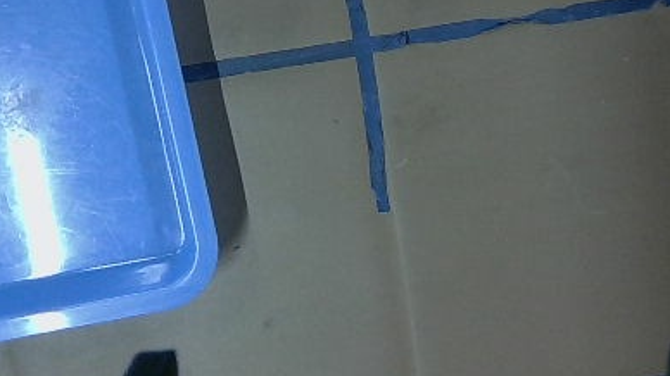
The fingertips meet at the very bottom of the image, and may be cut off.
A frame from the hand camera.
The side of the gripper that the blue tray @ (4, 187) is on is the left.
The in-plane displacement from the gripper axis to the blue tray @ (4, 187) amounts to 22.4 centimetres left and 4.3 centimetres down.
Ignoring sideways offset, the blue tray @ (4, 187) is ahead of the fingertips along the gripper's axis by 31.3 centimetres.
